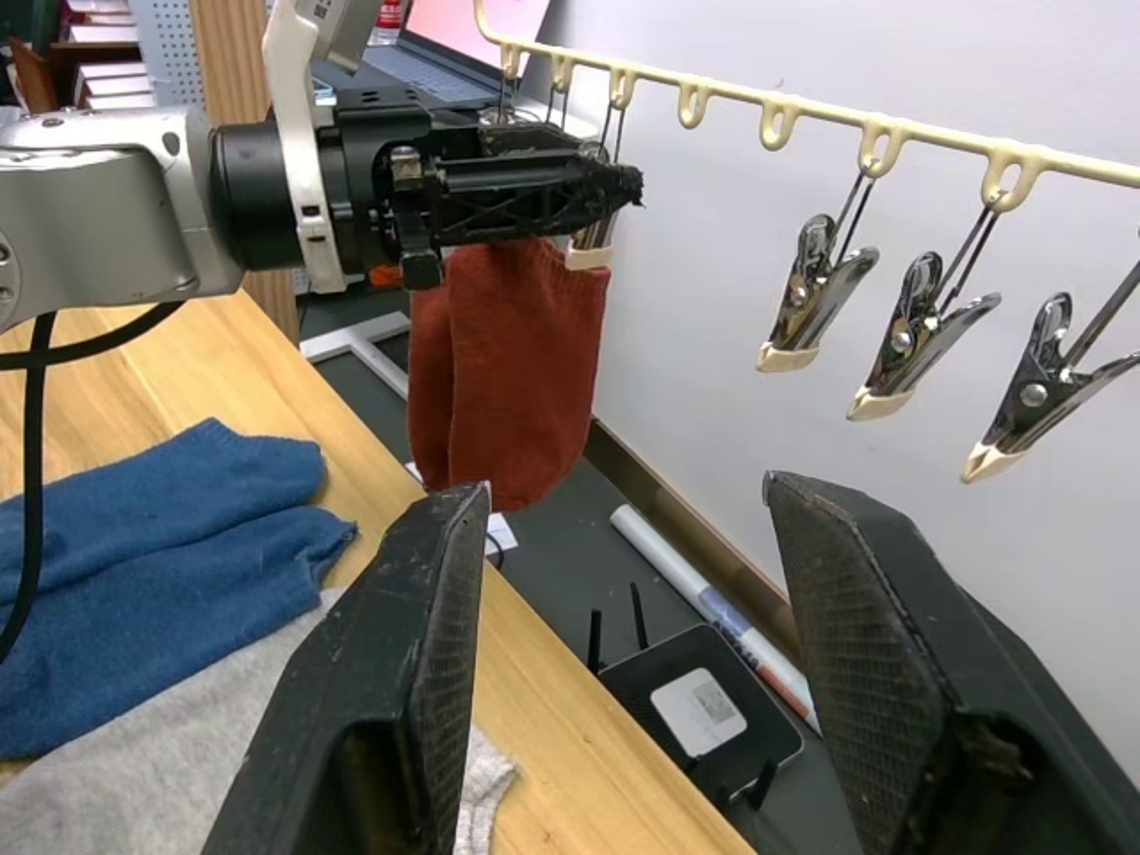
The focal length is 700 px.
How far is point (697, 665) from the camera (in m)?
1.035
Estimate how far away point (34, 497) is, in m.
0.270
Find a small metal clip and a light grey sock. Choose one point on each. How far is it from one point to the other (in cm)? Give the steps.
Small metal clip: at (822, 285), depth ≈ 21.3 cm
Light grey sock: at (139, 784), depth ≈ 26.7 cm
Difference across the image ≈ 30.8 cm
Depth difference = 26.7 - 21.3 = 5.4 cm
Straight-line distance = √(difference across the image² + depth difference²) = √(30.8² + 5.4²) = 31.3 cm
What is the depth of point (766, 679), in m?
1.070
